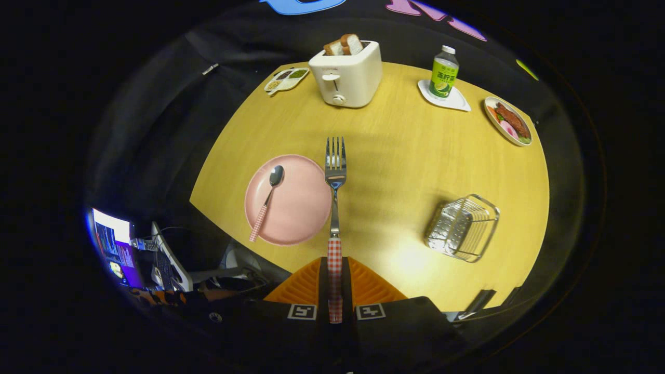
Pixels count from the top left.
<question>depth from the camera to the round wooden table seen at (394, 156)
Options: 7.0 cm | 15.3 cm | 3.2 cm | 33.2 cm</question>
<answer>33.2 cm</answer>
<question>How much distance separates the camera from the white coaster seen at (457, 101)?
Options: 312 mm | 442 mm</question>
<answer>312 mm</answer>
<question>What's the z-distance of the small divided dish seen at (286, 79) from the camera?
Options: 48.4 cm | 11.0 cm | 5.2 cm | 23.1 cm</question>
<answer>48.4 cm</answer>
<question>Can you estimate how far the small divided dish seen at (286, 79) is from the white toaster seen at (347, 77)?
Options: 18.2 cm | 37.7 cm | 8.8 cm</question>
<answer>37.7 cm</answer>
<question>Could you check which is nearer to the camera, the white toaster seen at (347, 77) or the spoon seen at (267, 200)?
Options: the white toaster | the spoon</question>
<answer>the white toaster</answer>
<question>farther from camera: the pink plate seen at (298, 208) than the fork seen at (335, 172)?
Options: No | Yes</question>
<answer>Yes</answer>
